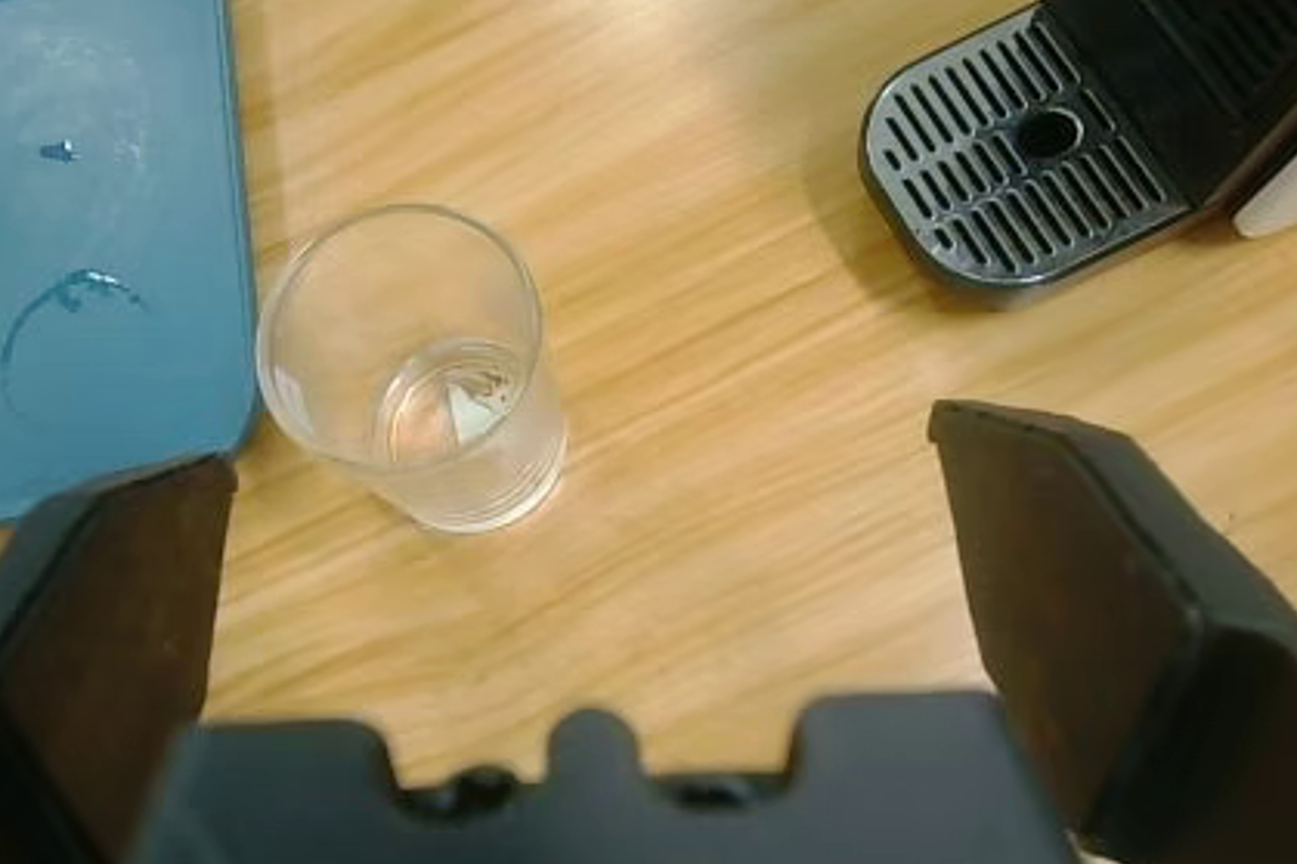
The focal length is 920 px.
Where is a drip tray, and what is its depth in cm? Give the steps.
Position in the image: (1010, 174)
Opposite edges: (934, 52), (1079, 269)
Size in pixels = √((1079 - 934)² + (269 - 52)²) = 261 px
Real size ≈ 8.3 cm
Depth = focal length × real size / size in pixels = 920 × 8.3 / 261 = 29.3 cm
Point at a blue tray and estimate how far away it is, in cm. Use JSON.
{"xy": [26, 236], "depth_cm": 34.0}
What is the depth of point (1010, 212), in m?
0.277
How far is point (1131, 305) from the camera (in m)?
0.290
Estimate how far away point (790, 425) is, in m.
0.294
